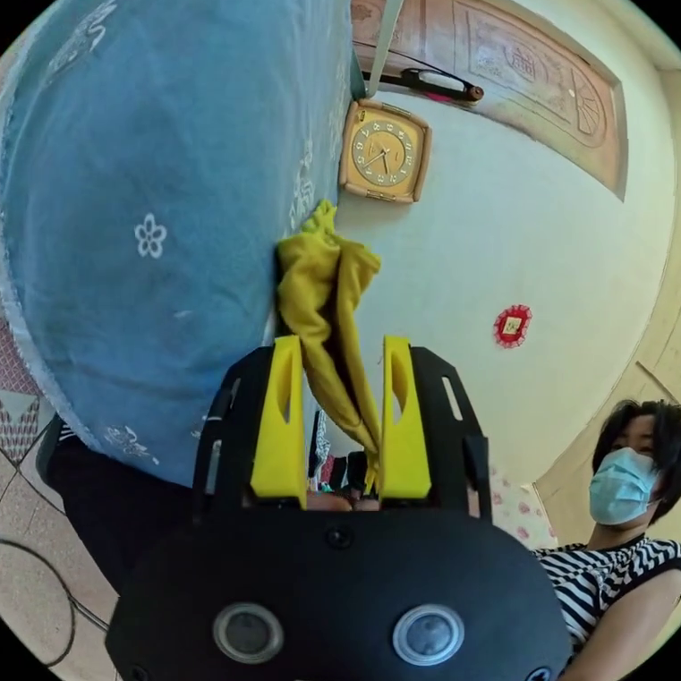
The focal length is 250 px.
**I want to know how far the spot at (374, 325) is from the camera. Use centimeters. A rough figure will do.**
~157 centimeters

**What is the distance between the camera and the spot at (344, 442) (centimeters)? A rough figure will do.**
~214 centimeters

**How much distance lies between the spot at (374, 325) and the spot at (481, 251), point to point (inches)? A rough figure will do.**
~32 inches

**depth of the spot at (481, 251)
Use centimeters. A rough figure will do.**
~130 centimeters

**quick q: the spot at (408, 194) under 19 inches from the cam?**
nope

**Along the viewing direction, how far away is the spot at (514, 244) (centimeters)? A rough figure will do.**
~127 centimeters

